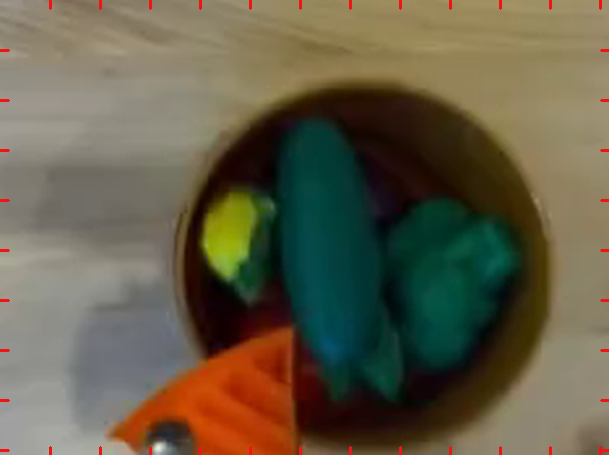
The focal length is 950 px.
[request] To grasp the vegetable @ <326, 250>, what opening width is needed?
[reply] ~3.6 centimeters
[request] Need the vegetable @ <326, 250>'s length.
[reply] ~10.1 centimeters
